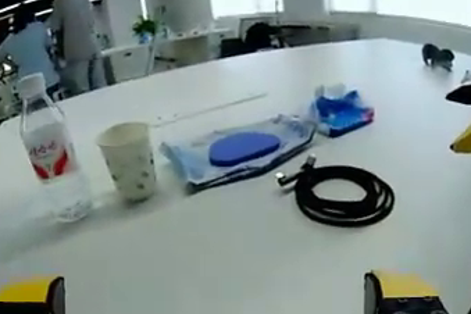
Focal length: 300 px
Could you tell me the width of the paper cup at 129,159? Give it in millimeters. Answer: 57 mm
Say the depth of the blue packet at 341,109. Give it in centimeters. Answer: 48.3 cm
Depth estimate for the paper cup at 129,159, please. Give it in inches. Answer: 12.6 in
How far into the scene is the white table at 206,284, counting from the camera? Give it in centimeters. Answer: 22.8 cm
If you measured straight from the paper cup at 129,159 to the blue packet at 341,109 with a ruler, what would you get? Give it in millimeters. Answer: 376 mm
